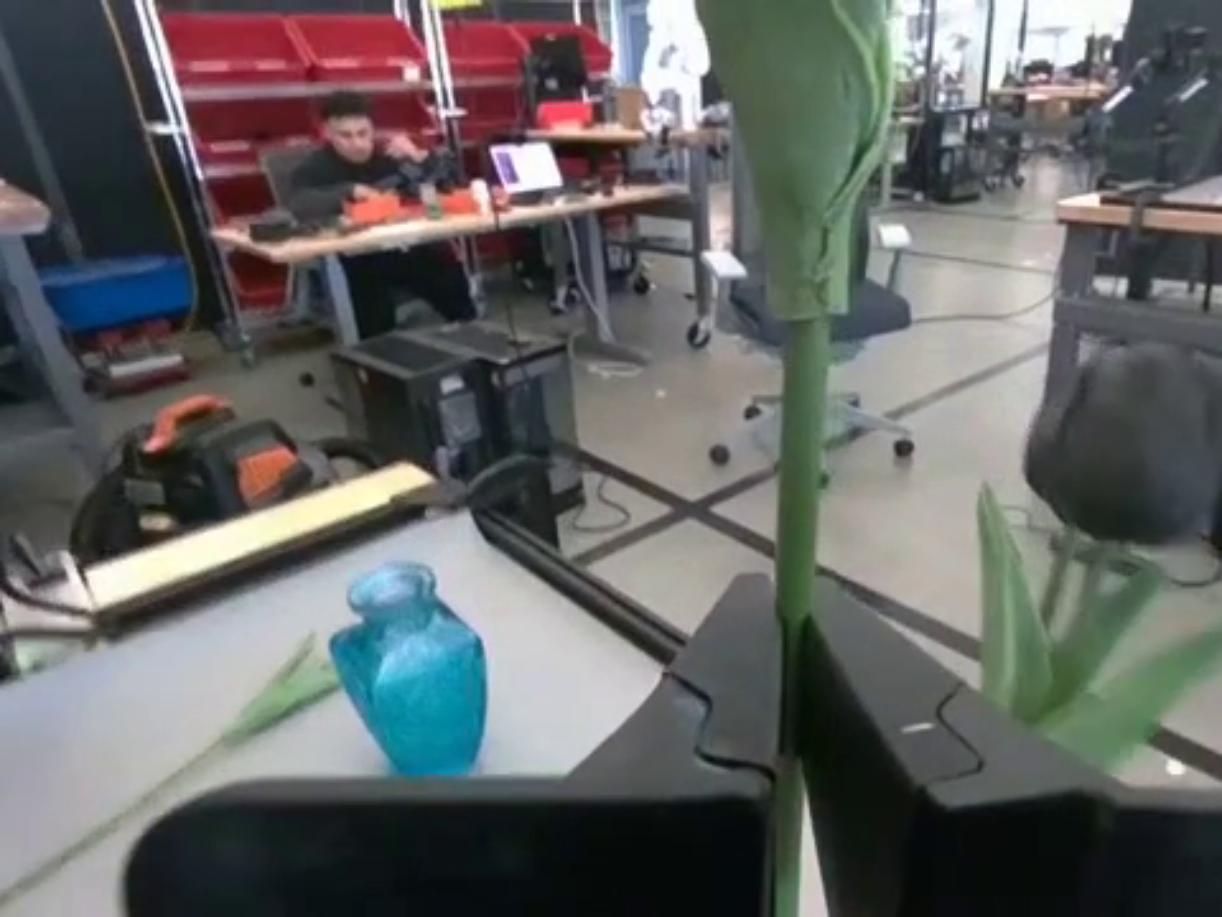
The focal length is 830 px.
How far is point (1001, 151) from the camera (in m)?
5.817
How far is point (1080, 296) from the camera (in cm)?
253.0
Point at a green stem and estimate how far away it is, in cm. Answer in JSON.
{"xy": [805, 332], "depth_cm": 8.7}
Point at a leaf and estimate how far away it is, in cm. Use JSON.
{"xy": [1014, 666], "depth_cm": 20.1}
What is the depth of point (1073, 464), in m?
0.184
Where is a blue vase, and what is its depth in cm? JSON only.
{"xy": [411, 658], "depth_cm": 43.6}
